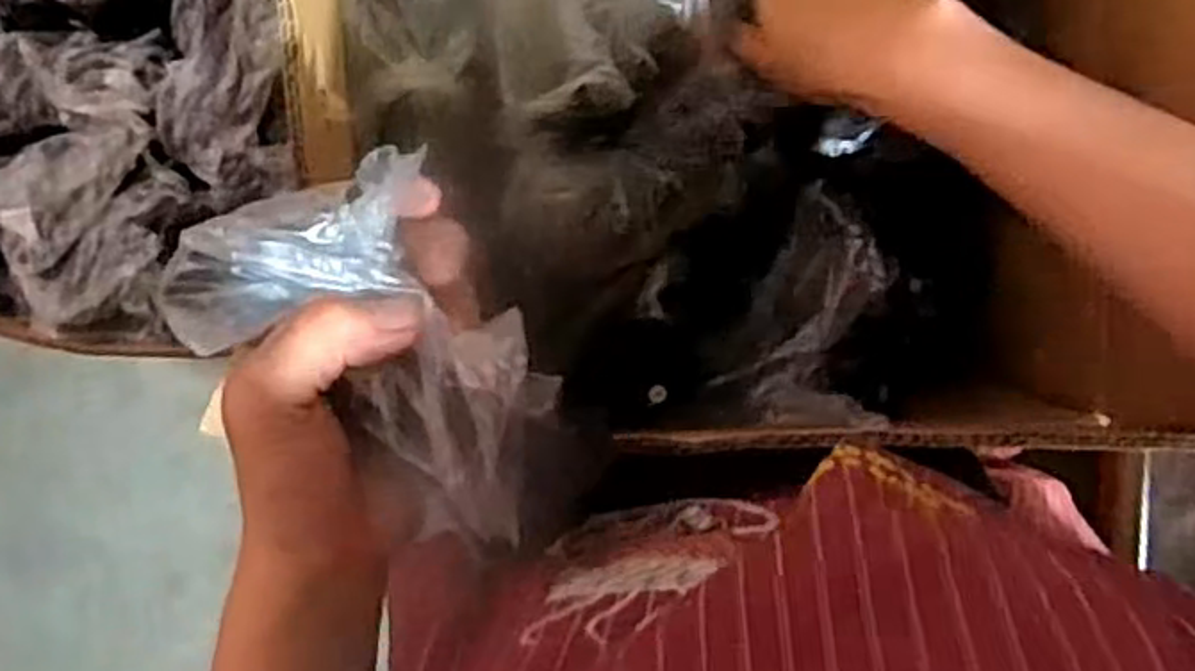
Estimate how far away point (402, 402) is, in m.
0.33
